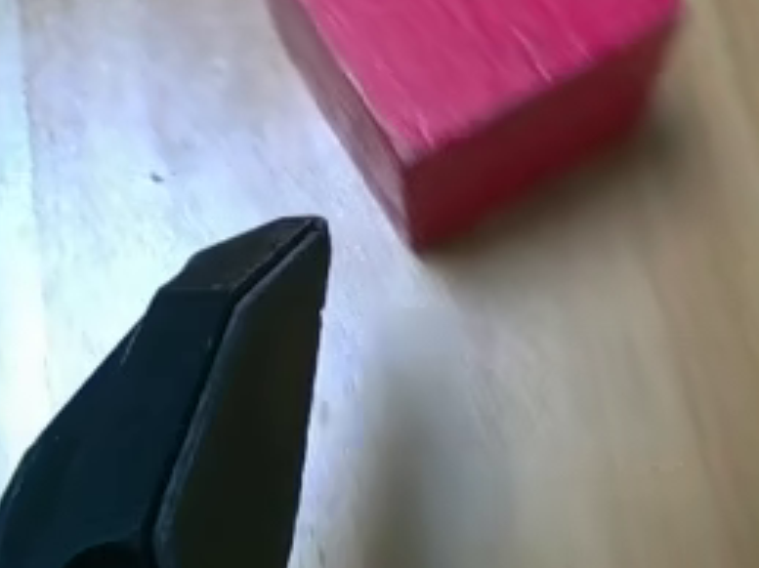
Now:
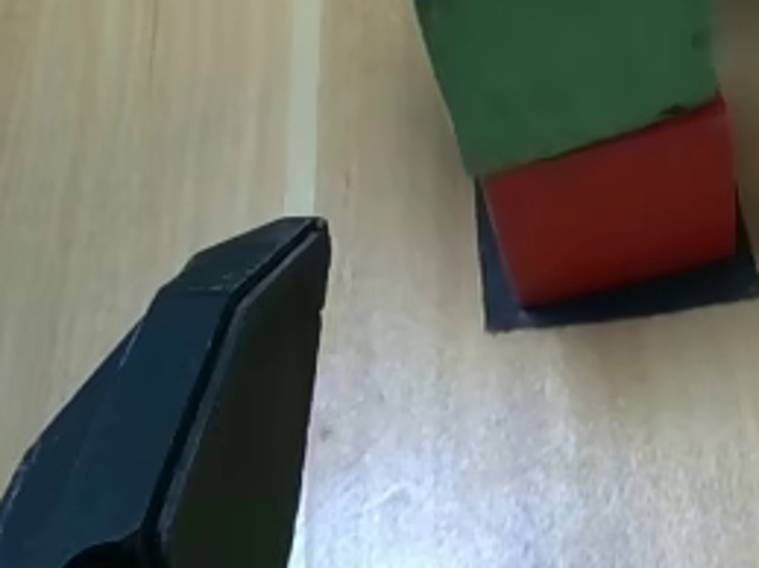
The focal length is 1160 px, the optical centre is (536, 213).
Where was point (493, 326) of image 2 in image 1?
out of view
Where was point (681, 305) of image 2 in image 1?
out of view
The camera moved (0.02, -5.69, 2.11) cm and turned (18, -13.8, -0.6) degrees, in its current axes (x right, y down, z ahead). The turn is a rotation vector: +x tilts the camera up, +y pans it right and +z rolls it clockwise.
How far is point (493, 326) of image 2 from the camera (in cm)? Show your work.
Same point in image 1: out of view, so can't triangulate
Estimated depth ≈ 20.4 cm
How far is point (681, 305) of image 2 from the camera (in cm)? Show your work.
Same point in image 1: out of view, so can't triangulate
Estimated depth ≈ 20.2 cm
